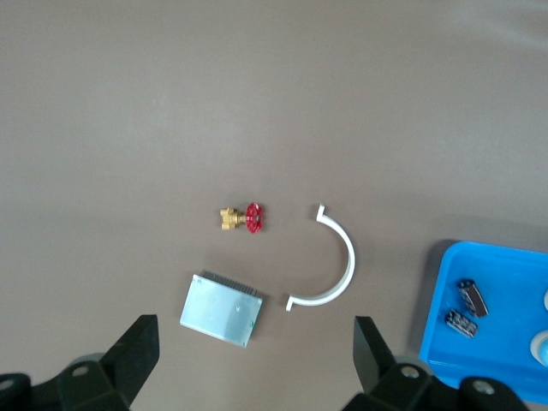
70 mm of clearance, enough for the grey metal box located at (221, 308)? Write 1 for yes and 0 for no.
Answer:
0
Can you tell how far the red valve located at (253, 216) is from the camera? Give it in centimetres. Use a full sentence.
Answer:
The red valve located at (253, 216) sits 55.8 cm from the camera.
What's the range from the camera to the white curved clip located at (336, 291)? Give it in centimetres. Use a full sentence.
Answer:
The white curved clip located at (336, 291) sits 58.4 cm from the camera.
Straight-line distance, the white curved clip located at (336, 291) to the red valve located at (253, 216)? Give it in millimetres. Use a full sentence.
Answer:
The direct distance between the white curved clip located at (336, 291) and the red valve located at (253, 216) works out to 197 mm.
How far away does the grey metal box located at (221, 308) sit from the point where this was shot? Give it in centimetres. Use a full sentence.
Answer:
The camera sees the grey metal box located at (221, 308) at a depth of 59.1 cm.
